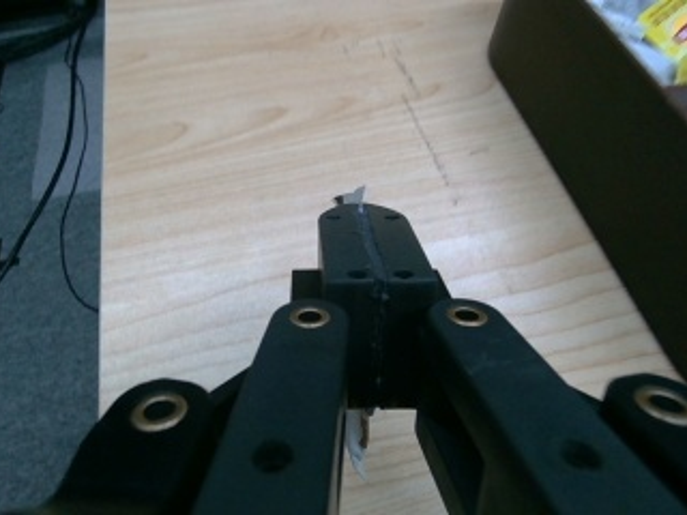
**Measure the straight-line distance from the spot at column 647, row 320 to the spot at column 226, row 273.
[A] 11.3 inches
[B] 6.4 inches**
B

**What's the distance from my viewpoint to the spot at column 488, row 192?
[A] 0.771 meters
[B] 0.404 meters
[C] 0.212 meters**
C

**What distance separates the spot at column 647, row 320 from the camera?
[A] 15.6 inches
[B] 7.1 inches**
B

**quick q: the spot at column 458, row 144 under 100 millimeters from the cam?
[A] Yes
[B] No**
B

